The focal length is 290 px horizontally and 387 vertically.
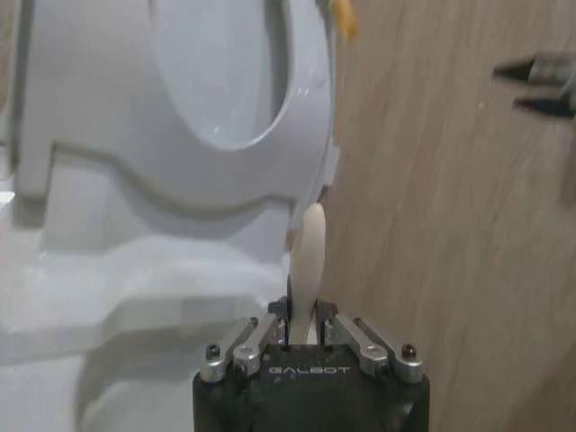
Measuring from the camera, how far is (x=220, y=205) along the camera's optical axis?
1.330 feet

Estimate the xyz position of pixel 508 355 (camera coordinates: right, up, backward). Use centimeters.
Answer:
(39.2, -17.9, -51.1)

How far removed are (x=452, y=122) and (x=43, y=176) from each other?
698 millimetres

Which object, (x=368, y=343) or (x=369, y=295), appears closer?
(x=368, y=343)

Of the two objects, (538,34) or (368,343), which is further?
(538,34)

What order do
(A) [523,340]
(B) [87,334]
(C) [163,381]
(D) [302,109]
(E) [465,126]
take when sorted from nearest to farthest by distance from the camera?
(B) [87,334], (C) [163,381], (D) [302,109], (A) [523,340], (E) [465,126]

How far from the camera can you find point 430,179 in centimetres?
64.6

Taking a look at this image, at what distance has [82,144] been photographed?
30.1cm

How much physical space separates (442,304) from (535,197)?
220mm

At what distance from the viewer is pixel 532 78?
0.283m

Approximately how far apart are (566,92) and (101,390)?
0.513 metres

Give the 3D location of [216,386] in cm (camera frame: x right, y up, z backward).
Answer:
(-2.9, -5.0, -11.7)

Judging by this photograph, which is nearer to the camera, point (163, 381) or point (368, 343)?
point (368, 343)

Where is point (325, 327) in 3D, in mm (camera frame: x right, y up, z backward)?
(21, -47, -169)

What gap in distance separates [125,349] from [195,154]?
18.4 cm

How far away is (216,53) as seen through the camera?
0.401 m

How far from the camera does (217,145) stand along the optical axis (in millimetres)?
360

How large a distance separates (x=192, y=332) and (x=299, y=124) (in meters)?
0.256

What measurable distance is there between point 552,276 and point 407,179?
0.298 m

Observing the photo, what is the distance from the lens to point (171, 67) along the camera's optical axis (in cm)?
35.9

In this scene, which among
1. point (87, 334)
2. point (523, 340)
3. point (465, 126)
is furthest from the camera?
point (465, 126)

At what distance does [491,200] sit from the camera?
0.556 metres

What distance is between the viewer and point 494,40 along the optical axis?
58.4cm
